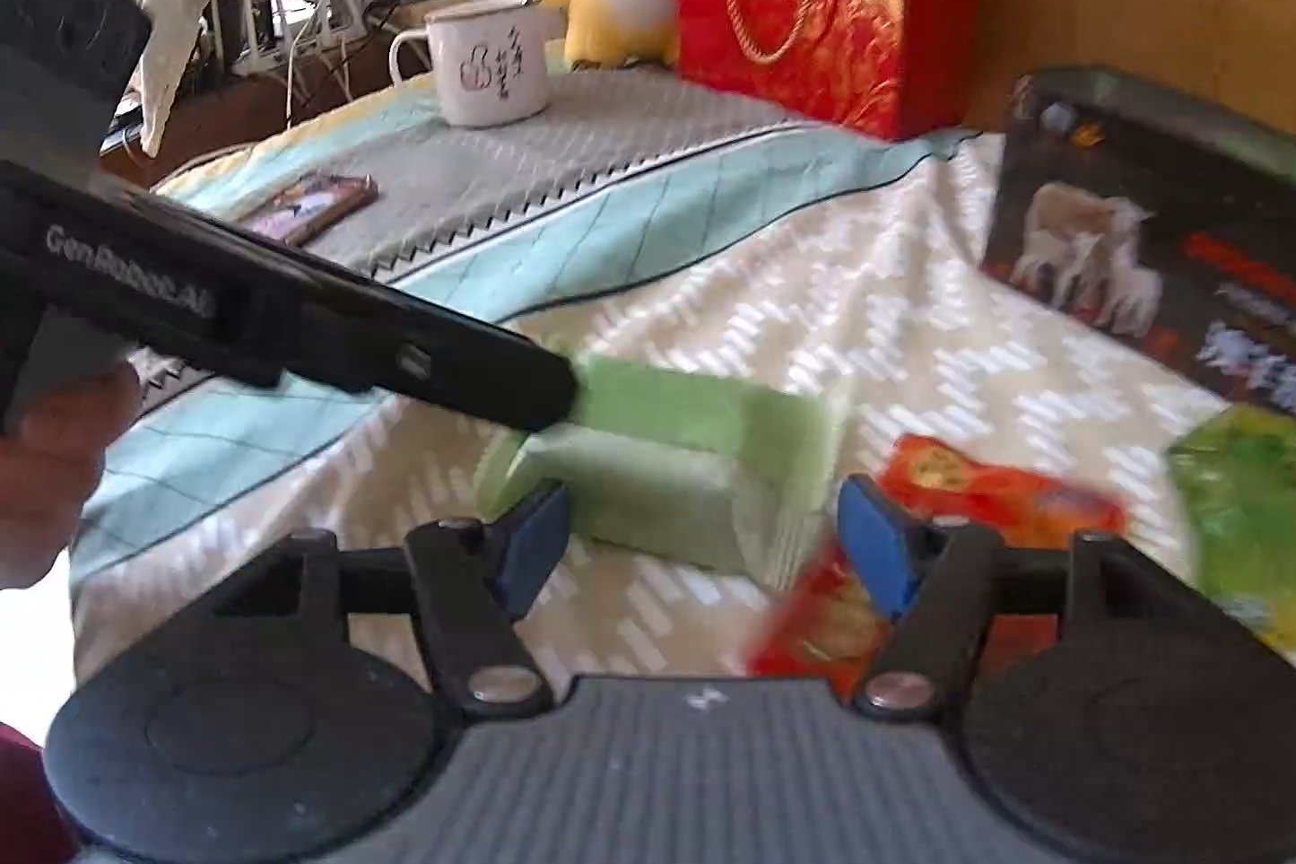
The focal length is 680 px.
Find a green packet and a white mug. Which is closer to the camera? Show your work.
Green packet: pixel (695, 468), depth ≈ 14.3 cm
White mug: pixel (491, 71), depth ≈ 42.3 cm
Comparison: 14.3 < 42.3
Closer to the camera: green packet
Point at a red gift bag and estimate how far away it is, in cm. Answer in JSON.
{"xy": [844, 11], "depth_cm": 38.2}
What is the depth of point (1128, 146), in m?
0.19
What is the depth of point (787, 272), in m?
0.26
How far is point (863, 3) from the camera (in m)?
0.37
